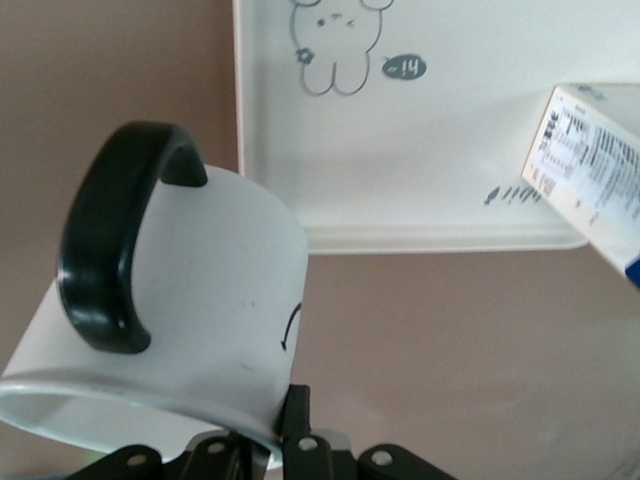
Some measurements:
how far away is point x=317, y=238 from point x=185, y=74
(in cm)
15.1 centimetres.
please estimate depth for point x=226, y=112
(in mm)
281 millimetres.
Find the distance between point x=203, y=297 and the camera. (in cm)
12.6 centimetres.
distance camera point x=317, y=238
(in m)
0.348 metres.
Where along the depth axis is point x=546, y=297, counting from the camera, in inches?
17.2 inches.
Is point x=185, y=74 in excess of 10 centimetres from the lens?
Yes.
